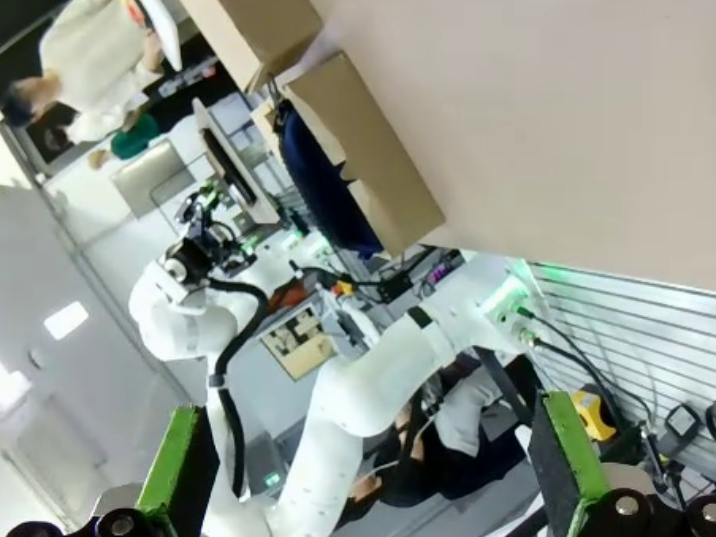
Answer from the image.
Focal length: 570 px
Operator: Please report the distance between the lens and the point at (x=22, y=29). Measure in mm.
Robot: approximately 5306 mm
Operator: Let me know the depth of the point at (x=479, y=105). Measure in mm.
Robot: approximately 460 mm
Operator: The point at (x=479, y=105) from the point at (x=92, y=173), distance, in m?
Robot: approximately 5.906 m
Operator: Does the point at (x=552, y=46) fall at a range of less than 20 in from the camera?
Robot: yes
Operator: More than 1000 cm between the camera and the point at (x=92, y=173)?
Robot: no
